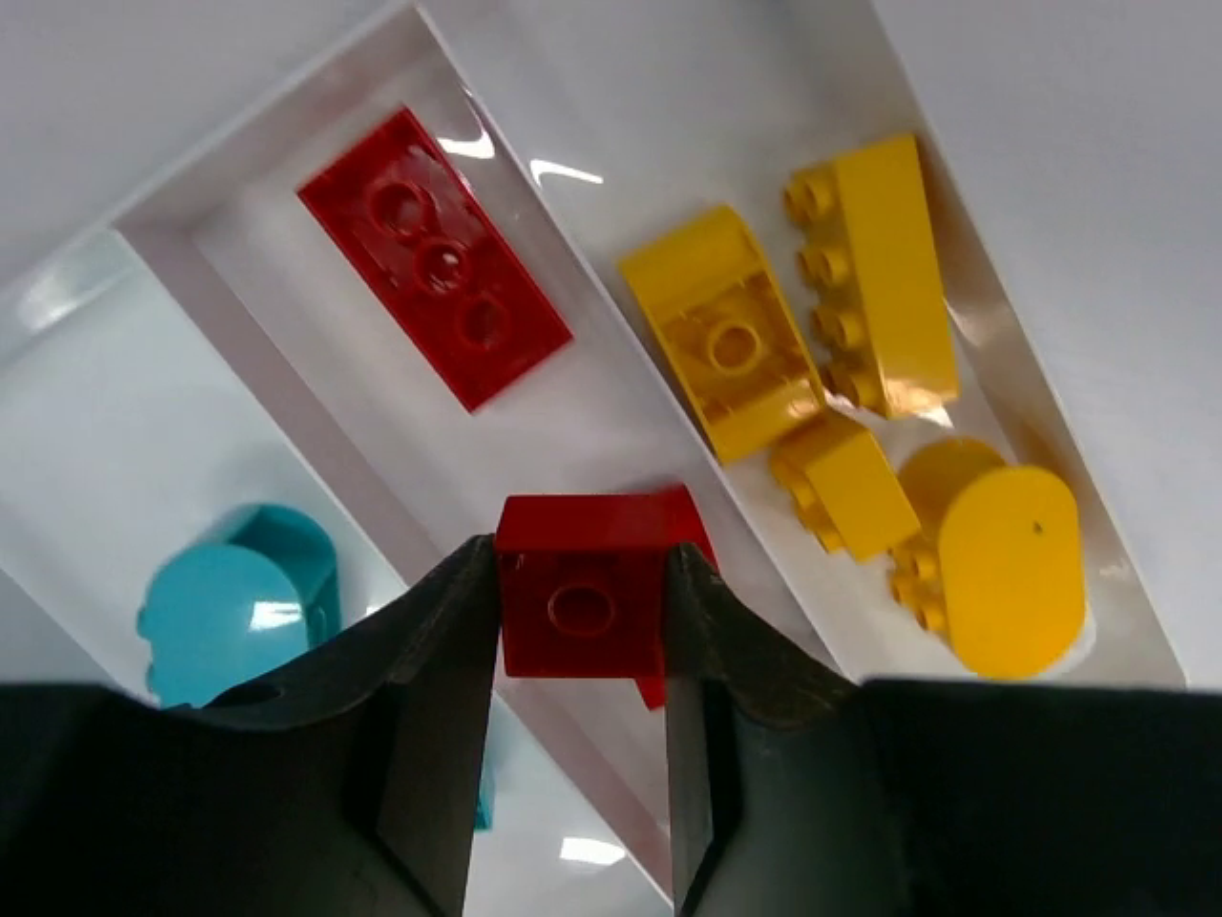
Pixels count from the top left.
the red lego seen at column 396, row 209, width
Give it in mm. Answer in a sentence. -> The red lego seen at column 396, row 209 is approximately 33 millimeters in width.
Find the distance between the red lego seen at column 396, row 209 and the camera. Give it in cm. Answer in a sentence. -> From the viewpoint of this photo, the red lego seen at column 396, row 209 is 17.5 centimeters away.
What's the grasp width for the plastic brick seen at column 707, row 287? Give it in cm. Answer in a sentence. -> The width across the plastic brick seen at column 707, row 287 works out to 3.1 centimeters.
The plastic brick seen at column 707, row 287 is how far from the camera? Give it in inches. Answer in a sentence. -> Along the camera's viewing axis, the plastic brick seen at column 707, row 287 is 7.0 inches out.
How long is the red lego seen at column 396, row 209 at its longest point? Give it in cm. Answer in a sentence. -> Taking its longest dimension, the red lego seen at column 396, row 209 measures about 6.4 centimeters.
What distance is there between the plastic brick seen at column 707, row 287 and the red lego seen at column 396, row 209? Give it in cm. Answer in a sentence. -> The distance separating the plastic brick seen at column 707, row 287 and the red lego seen at column 396, row 209 is roughly 7.6 centimeters.
